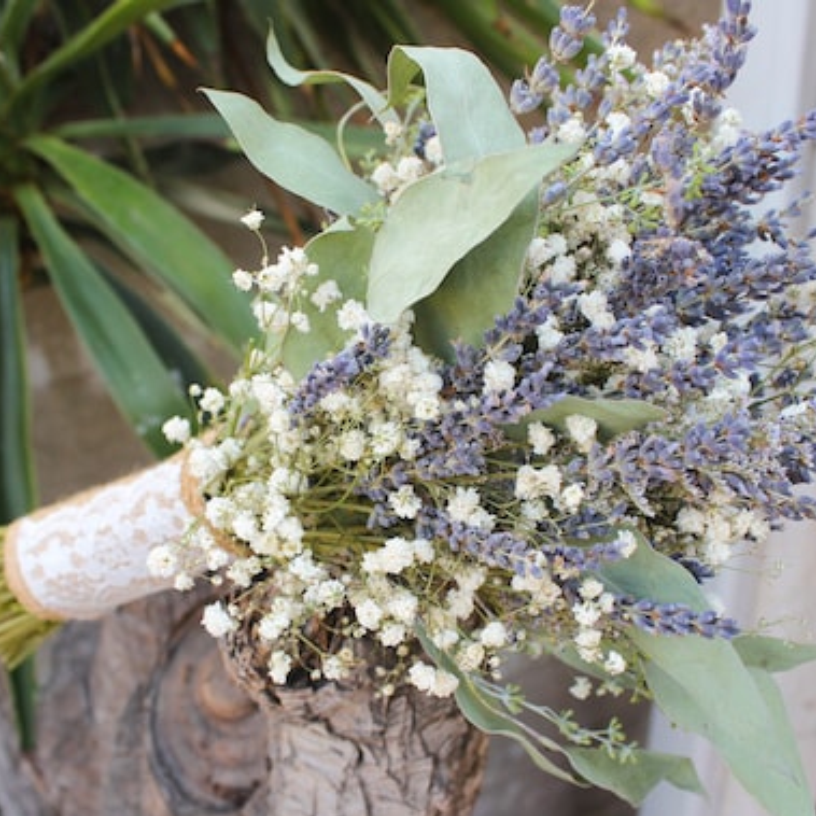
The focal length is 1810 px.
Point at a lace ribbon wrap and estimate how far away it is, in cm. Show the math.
Pixel: (95, 545)
Opposite edges: (16, 597), (186, 487)
Span in the image = sqrt((186 - 16)^2 + (597 - 487)^2) = 202 px
True span ≈ 10.7 cm
Distance = focal length * true span / span in the image = 1810 * 10.7 / 202 = 95.9 cm
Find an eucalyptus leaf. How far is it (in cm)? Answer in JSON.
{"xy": [735, 724], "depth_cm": 73.9}
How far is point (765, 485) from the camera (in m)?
0.75
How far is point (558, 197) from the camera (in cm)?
75.9
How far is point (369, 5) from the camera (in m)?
1.24
